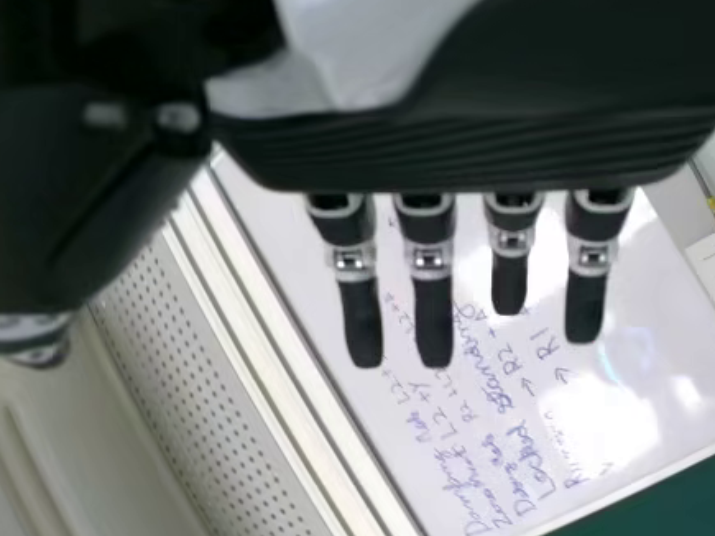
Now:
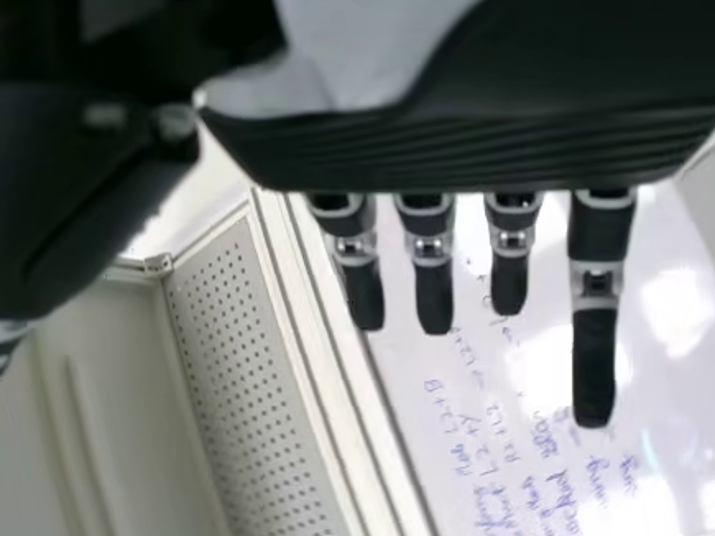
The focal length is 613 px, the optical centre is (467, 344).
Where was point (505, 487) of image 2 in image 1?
[466, 448]
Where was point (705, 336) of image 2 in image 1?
[644, 269]
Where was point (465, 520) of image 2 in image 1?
[433, 485]
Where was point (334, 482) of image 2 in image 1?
[297, 470]
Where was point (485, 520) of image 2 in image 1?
[453, 482]
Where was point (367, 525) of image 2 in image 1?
[337, 506]
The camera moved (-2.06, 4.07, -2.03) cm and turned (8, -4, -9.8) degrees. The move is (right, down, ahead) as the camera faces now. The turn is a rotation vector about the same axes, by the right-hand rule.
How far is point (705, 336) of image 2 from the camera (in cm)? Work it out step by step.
Same point in image 1: (644, 269)
Lens distortion: too large to triangulate
Depth ≈ 48.9 cm
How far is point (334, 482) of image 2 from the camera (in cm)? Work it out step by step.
Same point in image 1: (297, 470)
Lens distortion: small
With the camera's turn undone = (297, 470) rotated by (-8, 4, 9.8) degrees = (310, 531)
Shift in y = 531 − 482 = 49 px
Pixels from centre = 531 − 344 = 187 px
Depth = (focal length × move down − pixels from centre × move ahead) ÷ shift = (613 × 4.07 − 187 × (-2.03)) ÷ 49 = (2494.91 − (-379.61)) ÷ 49 = 2874.52 ÷ 49 = 58.7 cm
